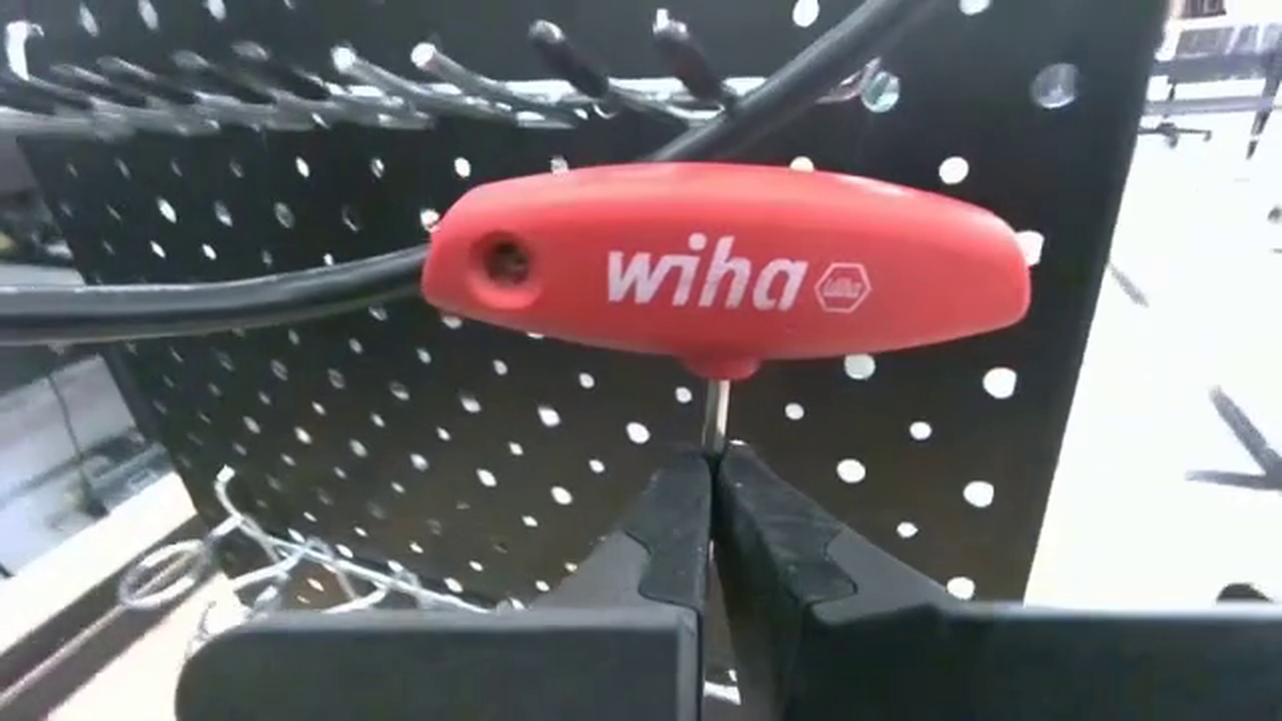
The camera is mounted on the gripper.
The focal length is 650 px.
I'm curious how wide the red handle is. Report lengths in meters. about 0.029 m
Can you estimate how long the red handle is? Report lengths in meters. about 0.080 m
How far away does the red handle sit from the point where this was shot? Report lengths in meters. about 0.081 m
